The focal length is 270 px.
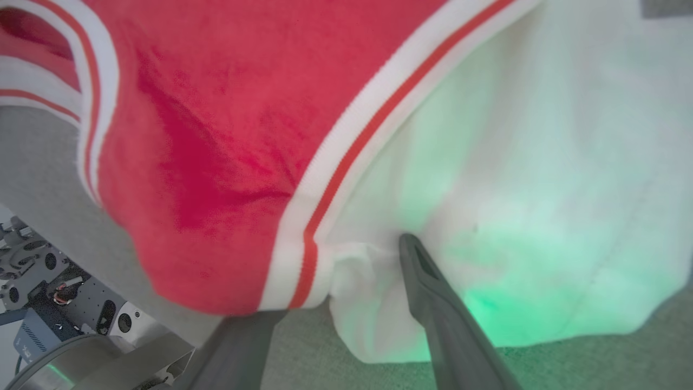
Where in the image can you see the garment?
[216, 108]

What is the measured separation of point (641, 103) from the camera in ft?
0.233
